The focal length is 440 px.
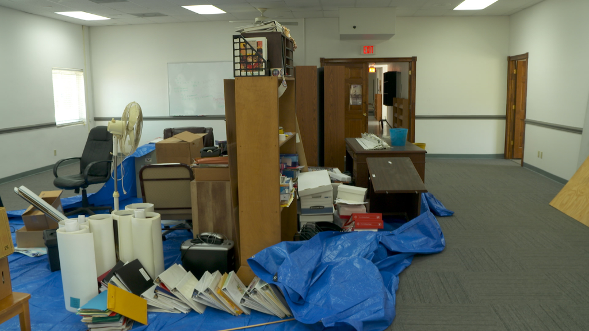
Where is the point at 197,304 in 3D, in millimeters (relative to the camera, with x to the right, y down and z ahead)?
(-632, 901, 2871)

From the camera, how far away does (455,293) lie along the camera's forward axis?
10.2 ft

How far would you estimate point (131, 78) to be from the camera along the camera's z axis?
907 cm

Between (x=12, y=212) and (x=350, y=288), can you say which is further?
(x=12, y=212)

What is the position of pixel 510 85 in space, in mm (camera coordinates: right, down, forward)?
(4081, -1516, 8367)

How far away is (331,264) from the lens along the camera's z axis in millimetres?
3117

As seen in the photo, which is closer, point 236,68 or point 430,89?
point 236,68

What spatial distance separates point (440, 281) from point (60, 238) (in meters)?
2.65

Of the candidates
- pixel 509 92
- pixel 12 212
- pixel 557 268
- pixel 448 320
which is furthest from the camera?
pixel 509 92

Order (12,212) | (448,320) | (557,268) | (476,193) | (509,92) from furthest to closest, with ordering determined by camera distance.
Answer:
(509,92), (476,193), (12,212), (557,268), (448,320)

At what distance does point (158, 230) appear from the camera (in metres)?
3.10

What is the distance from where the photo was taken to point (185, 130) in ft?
22.6

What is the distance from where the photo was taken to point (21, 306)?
84.4 inches

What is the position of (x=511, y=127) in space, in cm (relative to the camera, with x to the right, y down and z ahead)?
(414, -72, 847)

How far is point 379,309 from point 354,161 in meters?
2.65

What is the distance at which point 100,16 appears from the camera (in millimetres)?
7891

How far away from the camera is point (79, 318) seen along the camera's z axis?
2834 mm

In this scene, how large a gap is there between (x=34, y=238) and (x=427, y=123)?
7.03m

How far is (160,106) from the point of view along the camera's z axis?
29.7ft

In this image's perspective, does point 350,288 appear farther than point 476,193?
No

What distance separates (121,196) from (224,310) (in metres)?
3.29

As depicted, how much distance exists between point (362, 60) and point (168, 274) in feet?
21.4

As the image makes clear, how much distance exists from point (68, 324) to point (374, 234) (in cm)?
225
